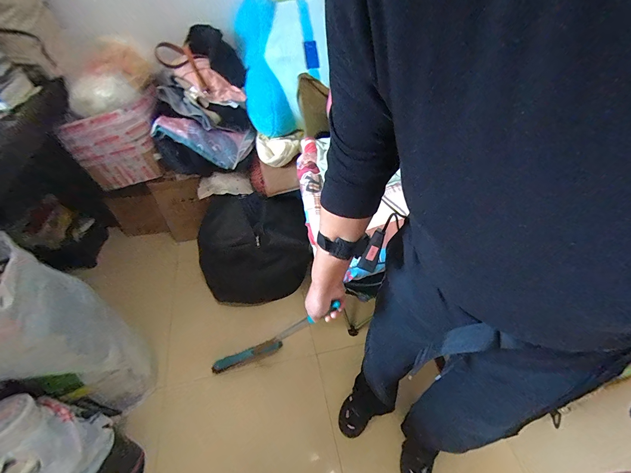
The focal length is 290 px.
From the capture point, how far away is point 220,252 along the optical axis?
1.132 metres

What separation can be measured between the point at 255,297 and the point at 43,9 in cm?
121.2

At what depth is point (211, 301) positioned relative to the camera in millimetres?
1319

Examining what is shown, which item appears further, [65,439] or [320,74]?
[320,74]

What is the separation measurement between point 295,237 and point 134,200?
852mm

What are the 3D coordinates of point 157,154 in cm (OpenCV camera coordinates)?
(-62.6, -32.4, 114.9)

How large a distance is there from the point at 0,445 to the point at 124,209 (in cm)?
99.7

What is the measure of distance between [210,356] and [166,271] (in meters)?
0.477

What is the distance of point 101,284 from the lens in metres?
1.284

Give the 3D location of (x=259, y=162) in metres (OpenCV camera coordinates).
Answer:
(-0.245, -0.325, 1.267)

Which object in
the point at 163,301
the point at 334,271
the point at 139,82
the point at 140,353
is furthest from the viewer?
the point at 163,301

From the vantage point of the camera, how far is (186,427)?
3.419ft

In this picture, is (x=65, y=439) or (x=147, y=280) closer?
(x=65, y=439)

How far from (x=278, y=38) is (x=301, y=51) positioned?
9.4 centimetres

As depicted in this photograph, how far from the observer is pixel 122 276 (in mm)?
1339

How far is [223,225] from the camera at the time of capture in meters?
1.146

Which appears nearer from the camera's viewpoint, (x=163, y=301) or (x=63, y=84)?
(x=63, y=84)

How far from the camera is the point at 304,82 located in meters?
0.927

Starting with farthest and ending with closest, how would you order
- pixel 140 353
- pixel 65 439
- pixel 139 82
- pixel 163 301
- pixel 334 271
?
pixel 163 301 > pixel 139 82 > pixel 140 353 > pixel 65 439 > pixel 334 271

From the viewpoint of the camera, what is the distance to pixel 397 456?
38.65 inches

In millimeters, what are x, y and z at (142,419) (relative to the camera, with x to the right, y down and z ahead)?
(-593, 626, 992)

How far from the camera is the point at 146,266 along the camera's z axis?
139.0 centimetres

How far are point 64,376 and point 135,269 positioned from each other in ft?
2.170
